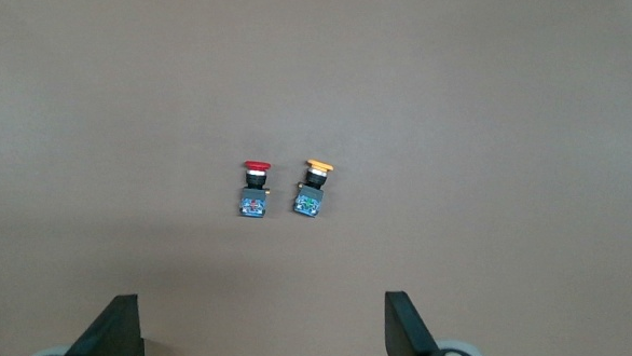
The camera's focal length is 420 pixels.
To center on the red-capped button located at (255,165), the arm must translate left.
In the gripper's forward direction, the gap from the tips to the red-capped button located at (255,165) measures 17 inches.
